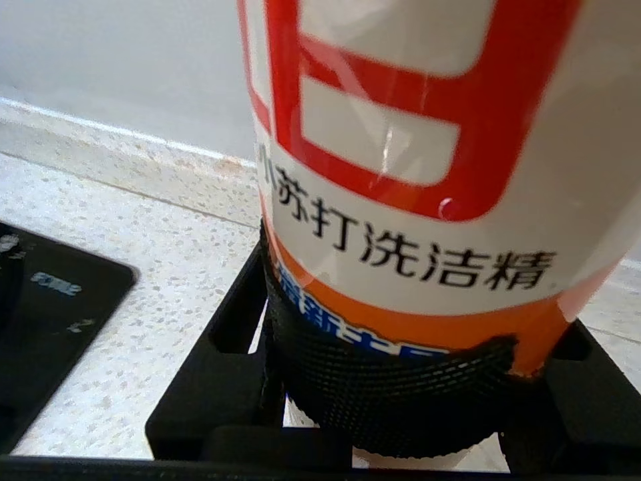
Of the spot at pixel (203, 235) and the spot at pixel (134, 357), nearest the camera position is the spot at pixel (134, 357).
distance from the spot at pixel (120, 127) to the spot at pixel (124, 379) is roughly 15.9 cm
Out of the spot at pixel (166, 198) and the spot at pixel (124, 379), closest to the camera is the spot at pixel (124, 379).
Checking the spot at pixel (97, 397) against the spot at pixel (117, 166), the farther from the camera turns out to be the spot at pixel (117, 166).
